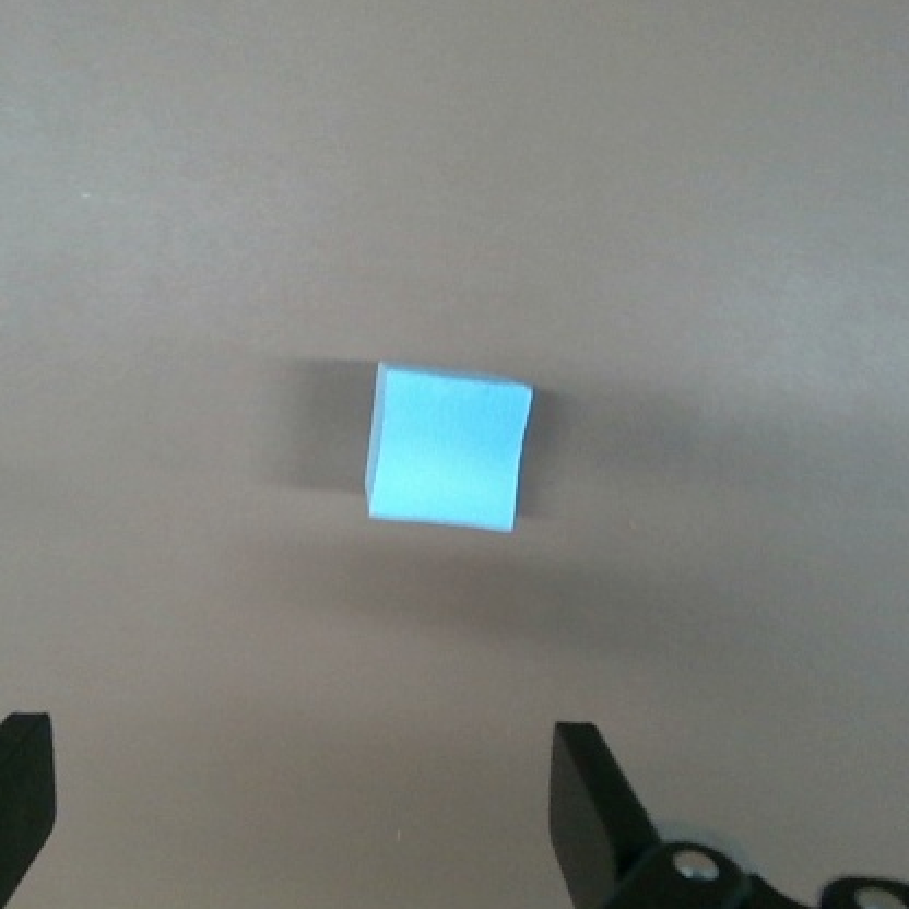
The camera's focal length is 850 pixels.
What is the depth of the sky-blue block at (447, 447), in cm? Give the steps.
Physical span ≈ 6.0 cm
Endpoints: (439, 523), (455, 375)
Apparent span = √((455 - 439)² + (523 - 375)²) = 149 px
Distance from the camera = focal length · physical span / apparent span = 850 · 6.0 / 149 = 34.2 cm
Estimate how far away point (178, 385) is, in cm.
39.3
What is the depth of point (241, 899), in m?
0.435
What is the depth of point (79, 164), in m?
0.376
